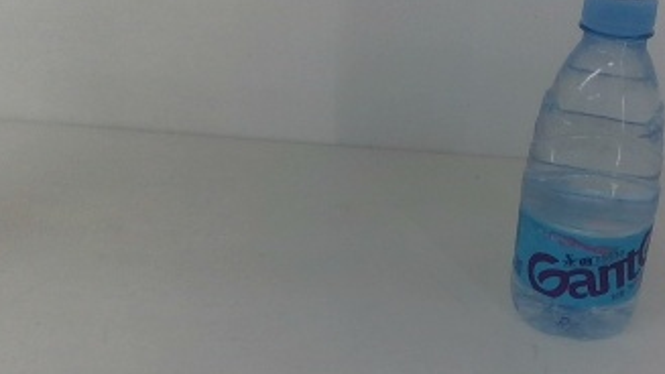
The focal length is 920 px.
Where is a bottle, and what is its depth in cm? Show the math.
Pixel: (588, 202)
Edge pixels: (531, 149), (660, 175)
Size in the image = √((660 − 531)² + (175 − 149)²) = 132 px
Real size ≈ 6.0 cm
Distance = focal length × real size ÷ size in the image = 920 × 6.0 ÷ 132 = 41.8 cm
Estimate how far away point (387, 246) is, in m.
0.518
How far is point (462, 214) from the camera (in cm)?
56.0
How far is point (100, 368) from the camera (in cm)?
39.8
